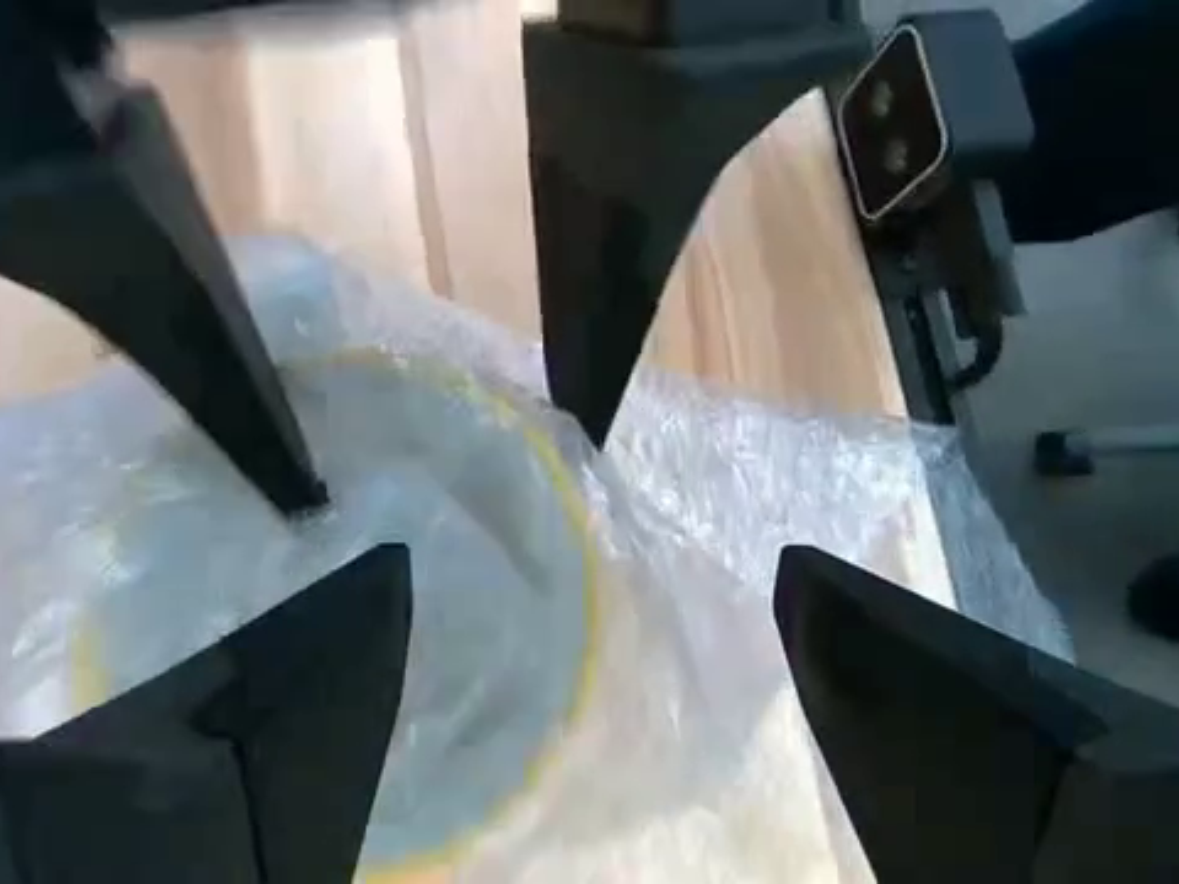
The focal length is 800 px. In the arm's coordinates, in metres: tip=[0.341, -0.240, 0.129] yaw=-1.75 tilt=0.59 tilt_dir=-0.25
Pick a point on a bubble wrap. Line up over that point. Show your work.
Bubble wrap: at (8, 519)
Where the gripper would land: (544, 617)
Error right in the image ≈ -0.162 m
Error up in the image ≈ 0.029 m
Image right, in the arm's axes = (cos(yaw), sin(yaw)) = (cos(-1.75), sin(-1.75)) = (-0.178, -0.984)
Image up, in the arm's axes = (-sin(yaw), cos(yaw)) = (0.984, -0.178)
Move = error right × image right + error up × image up = -0.162 × (-0.178, -0.984) + 0.029 × (0.984, -0.178) = (0.057, 0.154) m
Target = tip + move = (0.341, -0.240) + (0.057, 0.154) = (0.398, -0.086) m
Distance to move = √(0.057² + 0.154²) = 0.164 m
Already lined up (within 0.02 m)? 0.164 ≥ 0.02, so no
